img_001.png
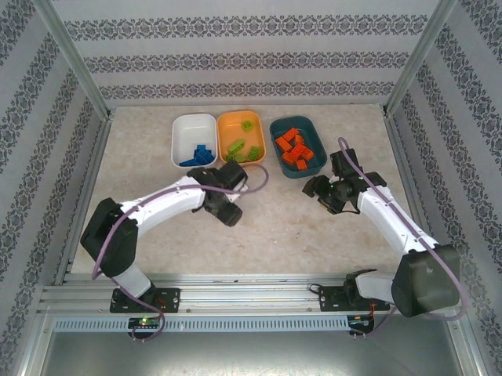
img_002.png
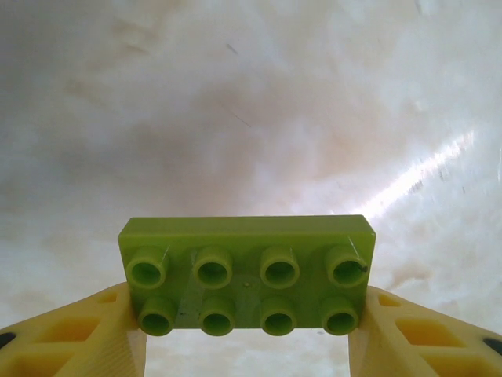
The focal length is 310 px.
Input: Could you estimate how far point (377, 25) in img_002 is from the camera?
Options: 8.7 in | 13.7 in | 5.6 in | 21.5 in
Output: 5.6 in
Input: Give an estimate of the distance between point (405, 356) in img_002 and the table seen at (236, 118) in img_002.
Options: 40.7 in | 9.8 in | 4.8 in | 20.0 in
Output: 4.8 in
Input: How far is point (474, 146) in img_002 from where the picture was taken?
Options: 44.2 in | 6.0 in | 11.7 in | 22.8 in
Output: 6.0 in
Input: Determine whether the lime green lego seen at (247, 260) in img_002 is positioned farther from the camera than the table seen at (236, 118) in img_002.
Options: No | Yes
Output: No
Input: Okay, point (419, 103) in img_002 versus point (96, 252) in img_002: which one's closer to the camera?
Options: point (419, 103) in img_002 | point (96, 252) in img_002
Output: point (419, 103) in img_002
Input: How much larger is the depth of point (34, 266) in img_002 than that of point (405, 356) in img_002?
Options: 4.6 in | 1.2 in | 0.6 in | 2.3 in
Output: 4.6 in
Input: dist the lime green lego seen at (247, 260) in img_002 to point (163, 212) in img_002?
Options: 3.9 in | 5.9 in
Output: 3.9 in
